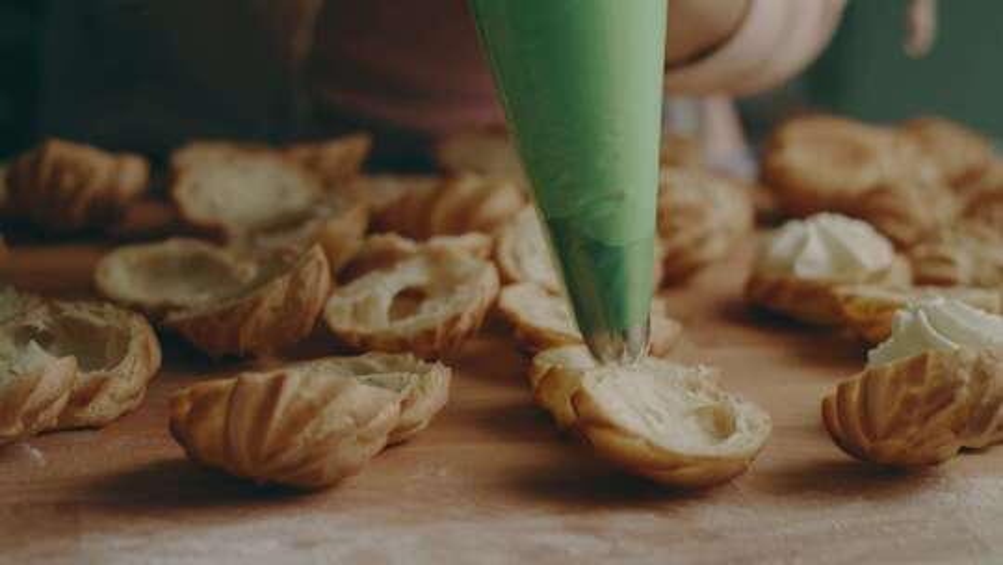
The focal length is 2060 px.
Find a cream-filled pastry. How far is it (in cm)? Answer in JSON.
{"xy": [821, 266], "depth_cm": 71.6}
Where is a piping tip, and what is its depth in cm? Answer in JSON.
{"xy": [619, 344], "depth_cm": 57.9}
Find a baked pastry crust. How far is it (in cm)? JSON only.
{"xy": [285, 426], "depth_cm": 56.0}
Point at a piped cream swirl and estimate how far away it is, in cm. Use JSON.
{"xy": [825, 249], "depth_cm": 72.1}
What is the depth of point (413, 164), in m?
0.89
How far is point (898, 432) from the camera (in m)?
0.58
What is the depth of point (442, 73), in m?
0.84
